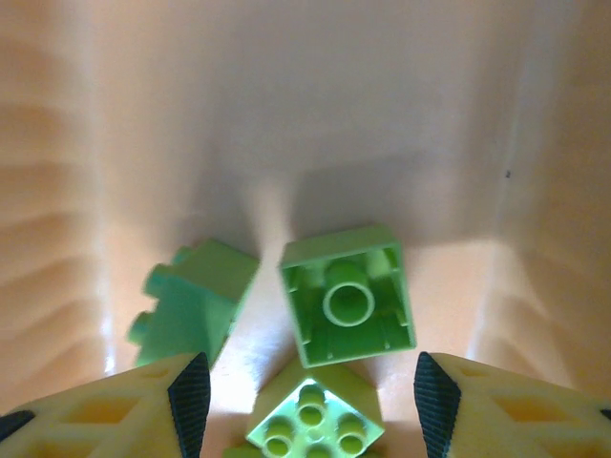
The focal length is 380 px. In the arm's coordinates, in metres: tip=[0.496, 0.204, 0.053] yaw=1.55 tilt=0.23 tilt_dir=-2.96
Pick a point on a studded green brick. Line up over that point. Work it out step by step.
Studded green brick: at (310, 420)
Spot straight below the gripper: (314, 347)
Error right in the picture ≈ -0.001 m
Error up in the picture ≈ -0.026 m
Picture right, in the arm's axes = (cos(yaw), sin(yaw)) = (cos(1.55), sin(1.55)) = (0.021, 1.000)
Picture up, in the arm's axes = (-sin(yaw), cos(yaw)) = (-1.000, 0.021)
Move = error right × picture right + error up × picture up = -0.001 × (0.021, 1.000) + (-0.026) × (-1.000, 0.021) = (0.026, -0.002) m
Goal = tip + move = (0.496, 0.204) + (0.026, -0.002) = (0.522, 0.202) m
Distance to move = √(0.026² + (-0.002)²) = 0.026 m
Lined up before the move (within 0.02 m)? 0.026 ≥ 0.02, so no
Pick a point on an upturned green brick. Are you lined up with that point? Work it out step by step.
Upturned green brick: at (348, 305)
Spot straight below the gripper: (314, 347)
Error right in the picture ≈ 0.010 m
Error up in the picture ≈ 0.011 m
Picture right, in the arm's axes = (cos(yaw), sin(yaw)) = (cos(1.55), sin(1.55)) = (0.021, 1.000)
Picture up, in the arm's axes = (-sin(yaw), cos(yaw)) = (-1.000, 0.021)
Move = error right × picture right + error up × picture up = 0.010 × (0.021, 1.000) + 0.011 × (-1.000, 0.021) = (-0.011, 0.010) m
Goal = tip + move = (0.496, 0.204) + (-0.011, 0.010) = (0.485, 0.214) m
Distance to move = √((-0.011)² + 0.010²) = 0.015 m
Lined up (within 0.02 m)? 0.015 < 0.02, so yes
